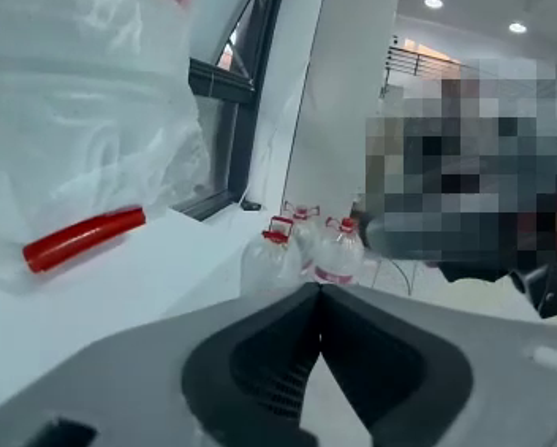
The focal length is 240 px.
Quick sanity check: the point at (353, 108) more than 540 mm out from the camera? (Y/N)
Y.
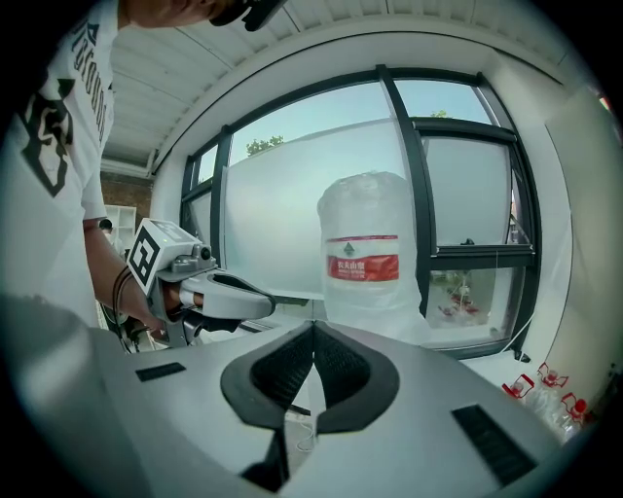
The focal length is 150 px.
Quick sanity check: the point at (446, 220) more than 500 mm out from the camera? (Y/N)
Y.
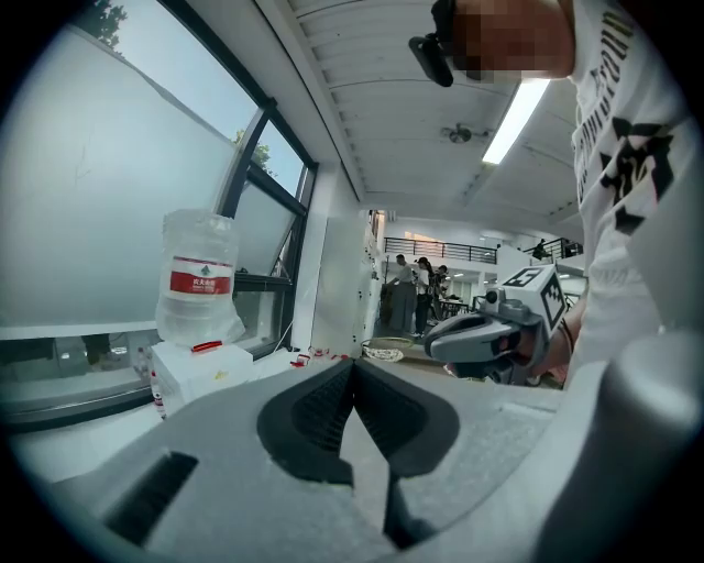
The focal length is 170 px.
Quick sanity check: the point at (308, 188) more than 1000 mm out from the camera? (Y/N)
Y.
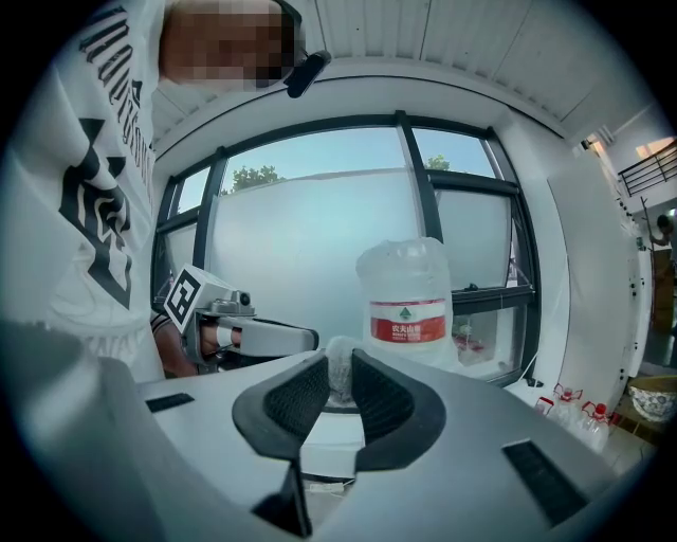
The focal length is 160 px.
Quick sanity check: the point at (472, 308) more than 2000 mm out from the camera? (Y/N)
N.
